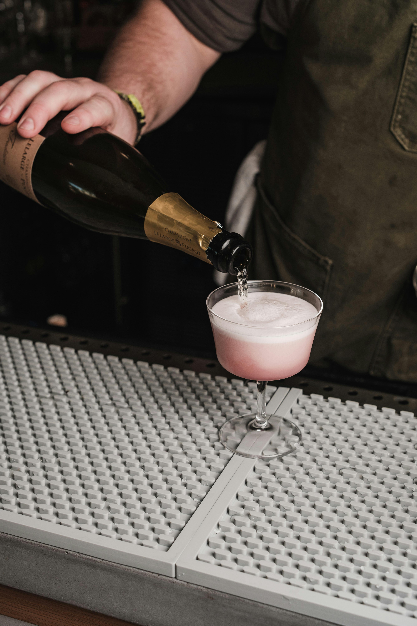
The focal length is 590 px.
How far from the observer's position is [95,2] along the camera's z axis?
255 centimetres

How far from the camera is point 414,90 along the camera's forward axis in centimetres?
101

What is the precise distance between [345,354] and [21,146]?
2.53 feet

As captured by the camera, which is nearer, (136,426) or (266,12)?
(136,426)

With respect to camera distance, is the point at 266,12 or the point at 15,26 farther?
the point at 15,26

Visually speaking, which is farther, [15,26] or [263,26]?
[15,26]

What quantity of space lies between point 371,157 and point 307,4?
300mm

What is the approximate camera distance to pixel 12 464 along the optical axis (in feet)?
2.17

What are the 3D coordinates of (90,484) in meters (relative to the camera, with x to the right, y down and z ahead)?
(-0.12, 0.18, 0.62)

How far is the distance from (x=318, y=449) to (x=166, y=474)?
0.18m

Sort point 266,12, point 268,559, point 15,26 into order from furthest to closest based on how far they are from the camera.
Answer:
point 15,26
point 266,12
point 268,559

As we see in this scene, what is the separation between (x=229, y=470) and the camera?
0.64 metres

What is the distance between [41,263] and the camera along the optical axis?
2.44m

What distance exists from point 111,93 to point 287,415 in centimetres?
60

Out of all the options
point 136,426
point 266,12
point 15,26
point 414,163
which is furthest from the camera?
point 15,26

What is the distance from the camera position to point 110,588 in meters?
0.54

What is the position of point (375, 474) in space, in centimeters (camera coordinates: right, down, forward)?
(18, 18, 65)

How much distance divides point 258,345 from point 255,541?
0.22 meters

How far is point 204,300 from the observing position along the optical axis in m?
2.39

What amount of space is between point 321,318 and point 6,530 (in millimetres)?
820

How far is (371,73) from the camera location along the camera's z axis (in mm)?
1035

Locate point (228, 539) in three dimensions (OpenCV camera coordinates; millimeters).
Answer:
(19, 210, 551)

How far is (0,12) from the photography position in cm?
243
